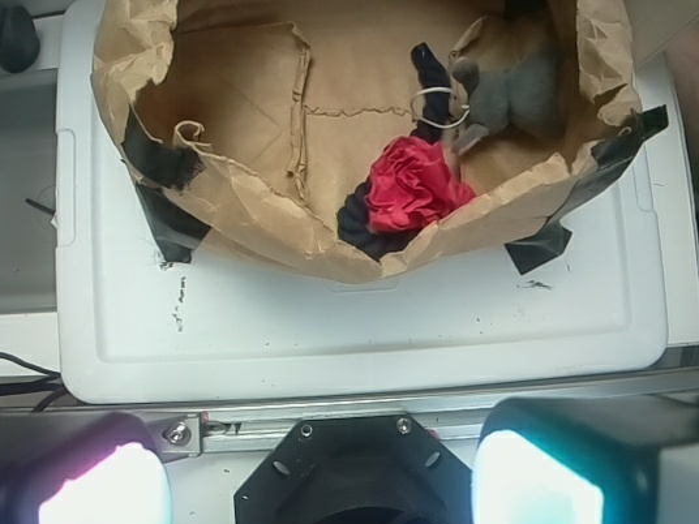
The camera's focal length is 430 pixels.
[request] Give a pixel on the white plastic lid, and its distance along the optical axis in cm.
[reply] column 361, row 327, 28.1 centimetres
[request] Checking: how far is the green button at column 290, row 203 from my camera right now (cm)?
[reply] I can't tell, because I don't see any green button.
